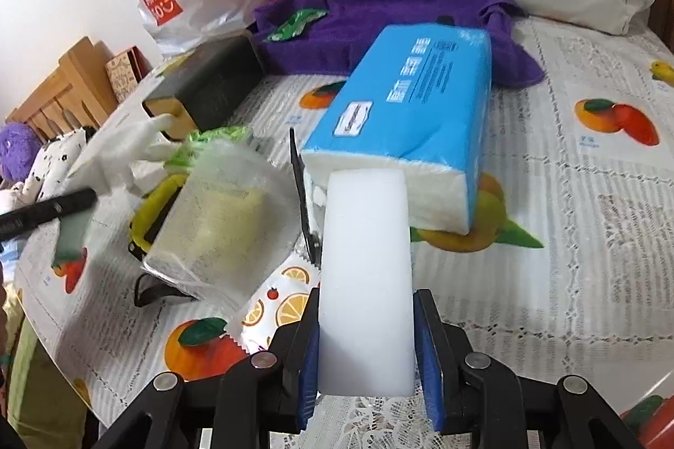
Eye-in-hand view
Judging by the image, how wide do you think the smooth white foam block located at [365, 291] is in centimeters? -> Probably around 3.0 cm.
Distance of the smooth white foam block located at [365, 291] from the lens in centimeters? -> About 10.7 cm from the camera.
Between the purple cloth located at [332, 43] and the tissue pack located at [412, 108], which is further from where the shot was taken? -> The purple cloth is further.
